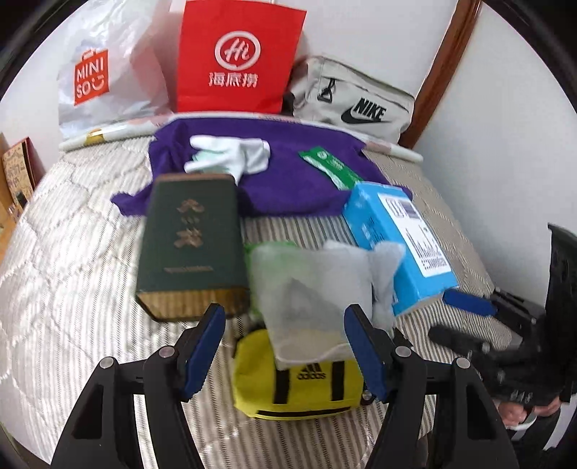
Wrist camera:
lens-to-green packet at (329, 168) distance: 0.338 m.
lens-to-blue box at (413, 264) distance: 0.189 m.
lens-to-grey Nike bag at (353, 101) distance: 0.393 m.
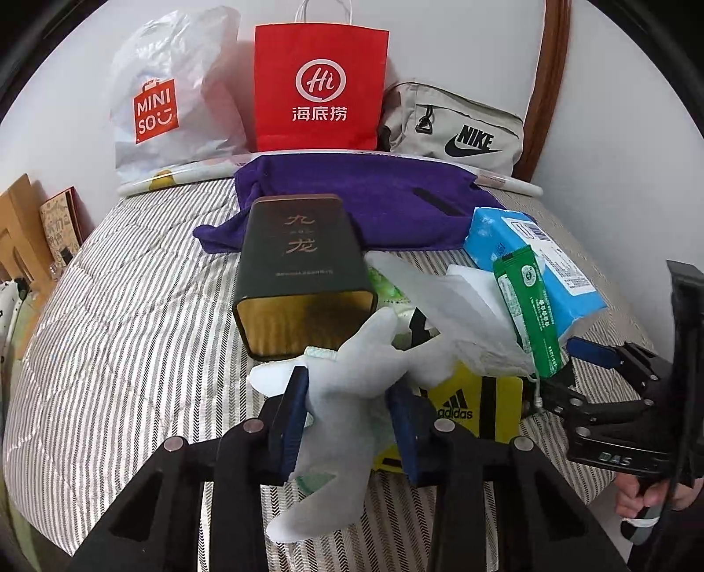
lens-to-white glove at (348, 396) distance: 0.107 m.
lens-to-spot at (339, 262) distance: 0.155 m.
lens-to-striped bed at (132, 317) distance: 0.185 m.
